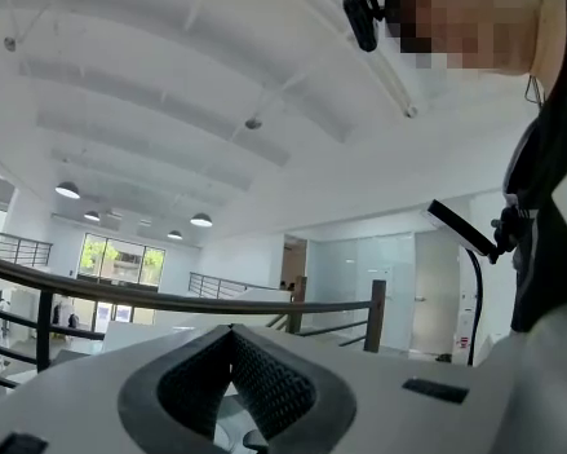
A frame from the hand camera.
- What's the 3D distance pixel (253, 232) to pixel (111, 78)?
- 14.3 feet
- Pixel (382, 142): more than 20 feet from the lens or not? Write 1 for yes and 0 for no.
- 0
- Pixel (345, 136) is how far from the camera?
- 11.4 feet
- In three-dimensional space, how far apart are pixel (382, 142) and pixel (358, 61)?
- 4.5 feet
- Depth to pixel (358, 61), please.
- 6.4 feet
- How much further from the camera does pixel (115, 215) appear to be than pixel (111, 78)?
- 10.0 feet
